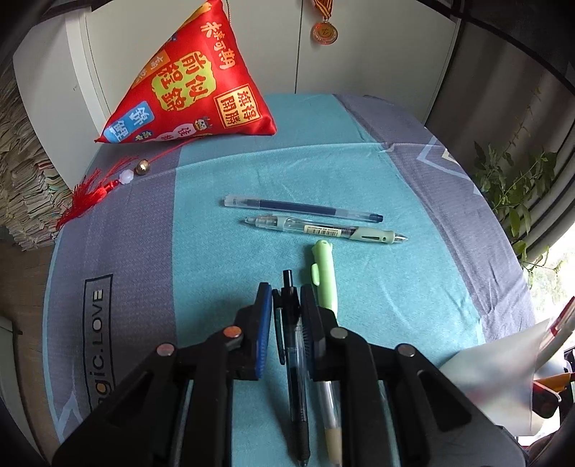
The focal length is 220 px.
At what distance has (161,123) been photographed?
0.180 m

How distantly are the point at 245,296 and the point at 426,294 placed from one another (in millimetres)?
147

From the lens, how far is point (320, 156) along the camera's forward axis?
9.22 inches

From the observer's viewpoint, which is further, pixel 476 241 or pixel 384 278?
pixel 476 241

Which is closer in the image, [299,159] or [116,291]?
[116,291]

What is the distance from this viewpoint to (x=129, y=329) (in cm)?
12.4

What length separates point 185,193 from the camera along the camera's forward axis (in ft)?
0.644

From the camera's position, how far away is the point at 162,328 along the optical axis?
13.0 centimetres

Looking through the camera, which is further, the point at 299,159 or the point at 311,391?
the point at 299,159

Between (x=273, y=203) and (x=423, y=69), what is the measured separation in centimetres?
73.9

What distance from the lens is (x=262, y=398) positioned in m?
0.112

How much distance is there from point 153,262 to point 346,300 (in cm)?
15.5

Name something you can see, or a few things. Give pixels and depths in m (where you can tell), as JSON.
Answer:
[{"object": "black pen", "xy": [293, 345], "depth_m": 0.115}, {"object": "cloth-covered table", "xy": [413, 172], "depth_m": 0.236}, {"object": "green pen", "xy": [325, 276], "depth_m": 0.149}, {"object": "tassel", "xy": [96, 187]}, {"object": "medal", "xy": [324, 32]}, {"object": "red triangular pouch", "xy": [187, 83], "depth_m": 0.162}]

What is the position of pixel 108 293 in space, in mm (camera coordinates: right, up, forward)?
(-153, -50, 136)

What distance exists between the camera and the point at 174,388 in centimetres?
5.1

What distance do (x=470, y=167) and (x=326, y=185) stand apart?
0.737 meters

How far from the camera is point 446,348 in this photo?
128 millimetres

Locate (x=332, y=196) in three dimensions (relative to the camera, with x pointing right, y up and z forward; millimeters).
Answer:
(42, 36, 204)
